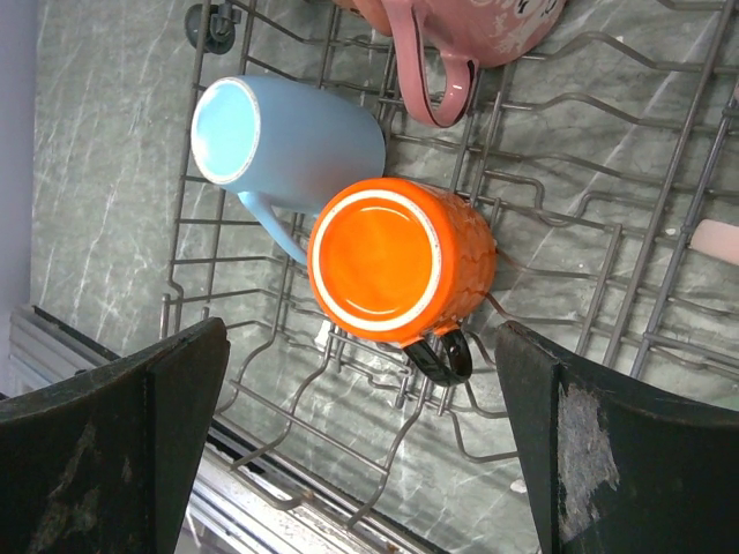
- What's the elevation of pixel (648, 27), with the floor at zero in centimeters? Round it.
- 0 centimetres.
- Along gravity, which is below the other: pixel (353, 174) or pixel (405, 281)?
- Pixel (353, 174).
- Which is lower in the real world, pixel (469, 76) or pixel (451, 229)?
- Pixel (469, 76).
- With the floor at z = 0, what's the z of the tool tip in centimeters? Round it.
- 16 centimetres.
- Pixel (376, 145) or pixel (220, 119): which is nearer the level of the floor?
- Pixel (376, 145).
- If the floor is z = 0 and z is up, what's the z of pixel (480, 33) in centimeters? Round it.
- 6 centimetres.
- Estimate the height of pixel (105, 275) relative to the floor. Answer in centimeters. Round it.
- 0 centimetres.
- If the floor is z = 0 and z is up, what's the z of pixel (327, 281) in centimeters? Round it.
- 10 centimetres.
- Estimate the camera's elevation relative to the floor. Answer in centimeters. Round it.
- 29 centimetres.
